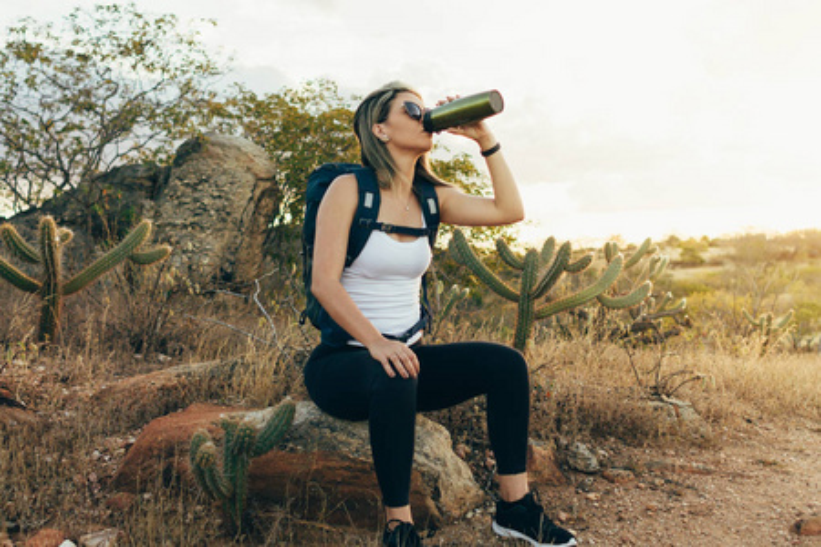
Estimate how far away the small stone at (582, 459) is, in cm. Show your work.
Endpoints: (564, 459), (597, 459)
Actual size: about 19.4 cm
Apparent size = 597 - 564 = 33 px
Focal length: about 660 px
Depth = focal length * actual size / apparent size = 660 * 19.4 / 33 = 388.0 cm
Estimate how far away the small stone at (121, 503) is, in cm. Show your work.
Endpoints: (106, 501), (135, 501)
Actual size: about 13.6 cm
Apparent size = 135 - 106 = 29 px
Depth = focal length * actual size / apparent size = 660 * 13.6 / 29 = 309.5 cm
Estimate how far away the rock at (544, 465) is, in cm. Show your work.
Endpoints: (540, 441), (540, 486)
Actual size: about 25.0 cm
Apparent size = 486 - 441 = 45 px
Depth = focal length * actual size / apparent size = 660 * 25.0 / 45 = 366.7 cm
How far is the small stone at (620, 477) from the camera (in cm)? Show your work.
Endpoints: (601, 474), (634, 477)
Actual size: about 19.3 cm
Apparent size = sqrt((634 - 601)^2 + (477 - 474)^2) = 33 px
Depth = focal length * actual size / apparent size = 660 * 19.3 / 33 = 386.0 cm
